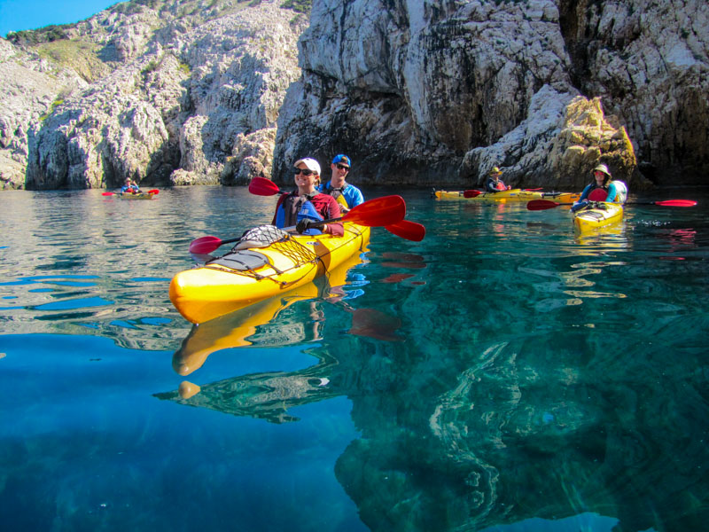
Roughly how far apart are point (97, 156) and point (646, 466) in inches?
2028

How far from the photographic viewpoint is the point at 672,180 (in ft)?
63.7

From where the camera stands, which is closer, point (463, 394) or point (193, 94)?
point (463, 394)

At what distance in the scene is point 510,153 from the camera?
19.0 metres

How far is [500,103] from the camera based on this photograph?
21.0 metres

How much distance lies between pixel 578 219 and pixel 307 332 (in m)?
6.04

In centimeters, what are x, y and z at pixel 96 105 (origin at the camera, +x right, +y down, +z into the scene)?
(-2698, -1680, 4691)

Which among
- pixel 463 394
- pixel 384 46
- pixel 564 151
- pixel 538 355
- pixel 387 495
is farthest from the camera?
pixel 384 46

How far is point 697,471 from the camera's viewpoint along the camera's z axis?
67.1 inches

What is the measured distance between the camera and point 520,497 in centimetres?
160

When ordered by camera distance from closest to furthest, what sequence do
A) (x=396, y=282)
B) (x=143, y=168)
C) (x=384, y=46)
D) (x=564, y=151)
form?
(x=396, y=282)
(x=564, y=151)
(x=384, y=46)
(x=143, y=168)

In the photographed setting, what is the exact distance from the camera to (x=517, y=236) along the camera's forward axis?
291 inches

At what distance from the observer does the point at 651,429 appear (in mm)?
1978

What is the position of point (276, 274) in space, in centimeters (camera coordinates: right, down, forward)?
(-69, 8, 401)

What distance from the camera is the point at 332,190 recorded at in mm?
6492

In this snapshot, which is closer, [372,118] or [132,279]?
[132,279]

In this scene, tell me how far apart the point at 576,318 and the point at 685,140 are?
757 inches

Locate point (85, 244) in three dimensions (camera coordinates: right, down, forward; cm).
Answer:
(-434, -35, 725)

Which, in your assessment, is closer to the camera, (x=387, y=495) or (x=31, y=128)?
(x=387, y=495)

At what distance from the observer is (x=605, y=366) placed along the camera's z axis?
2578mm

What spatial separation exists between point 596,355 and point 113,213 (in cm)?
1374

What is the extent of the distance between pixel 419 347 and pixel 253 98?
45.9m

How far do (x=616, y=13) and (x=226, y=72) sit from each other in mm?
39397
